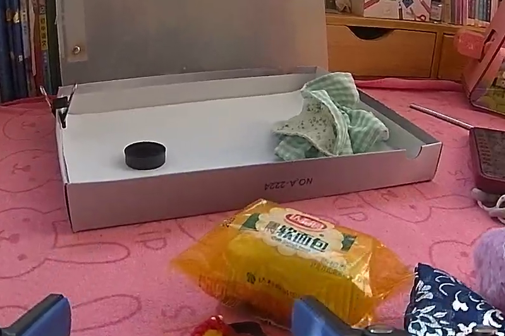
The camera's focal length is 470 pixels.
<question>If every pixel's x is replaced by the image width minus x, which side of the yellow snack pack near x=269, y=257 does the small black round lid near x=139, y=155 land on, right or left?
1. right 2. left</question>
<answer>1. right</answer>
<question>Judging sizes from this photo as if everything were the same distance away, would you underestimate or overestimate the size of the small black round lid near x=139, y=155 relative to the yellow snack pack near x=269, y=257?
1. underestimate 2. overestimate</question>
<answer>1. underestimate</answer>
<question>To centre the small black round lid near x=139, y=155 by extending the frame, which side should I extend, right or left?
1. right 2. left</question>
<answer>2. left</answer>
